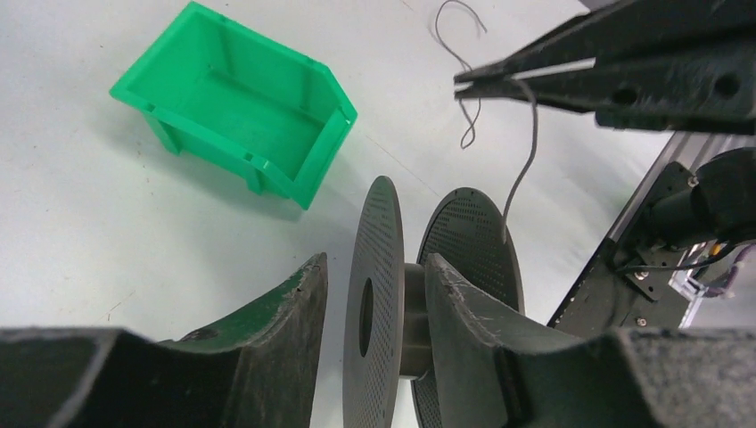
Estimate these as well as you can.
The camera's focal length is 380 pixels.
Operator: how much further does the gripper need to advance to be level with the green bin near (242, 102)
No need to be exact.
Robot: 28 centimeters
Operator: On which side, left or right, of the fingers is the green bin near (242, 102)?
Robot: left
